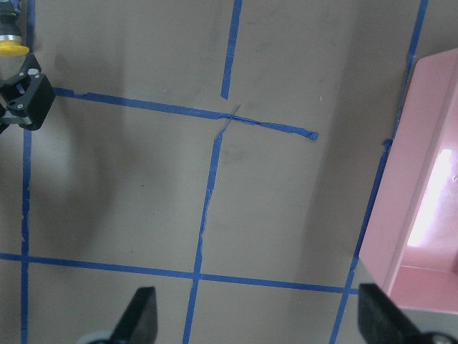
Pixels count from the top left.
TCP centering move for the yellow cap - left 10 inches; up 7 inches
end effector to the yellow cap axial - 9 inches
